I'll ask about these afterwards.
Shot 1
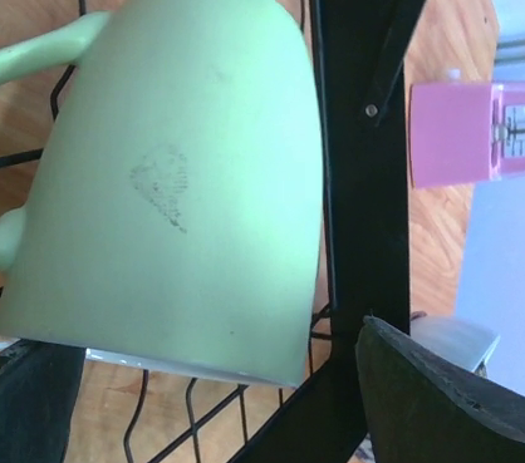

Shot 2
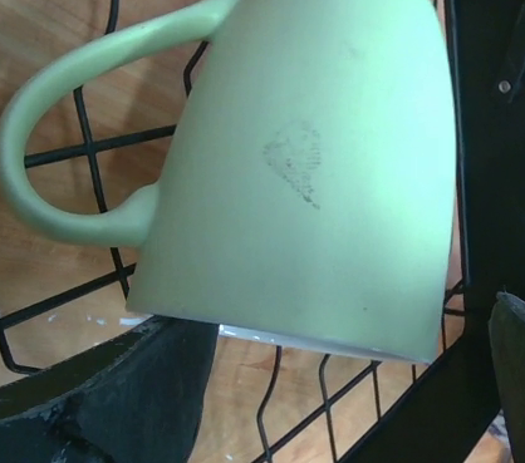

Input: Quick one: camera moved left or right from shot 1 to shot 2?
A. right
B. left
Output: B
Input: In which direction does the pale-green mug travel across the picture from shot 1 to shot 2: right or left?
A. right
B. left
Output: A
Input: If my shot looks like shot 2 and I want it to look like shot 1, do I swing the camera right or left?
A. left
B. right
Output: B
